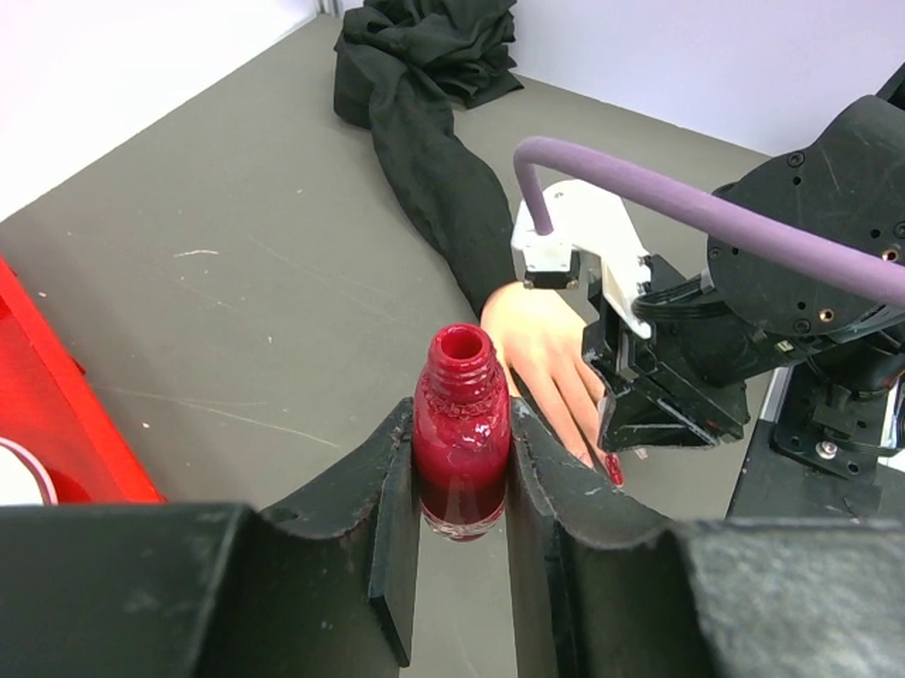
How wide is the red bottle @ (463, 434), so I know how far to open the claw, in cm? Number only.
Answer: 1.9
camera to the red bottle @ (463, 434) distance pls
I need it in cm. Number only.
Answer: 10.1
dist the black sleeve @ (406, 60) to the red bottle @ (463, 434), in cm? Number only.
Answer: 59.5
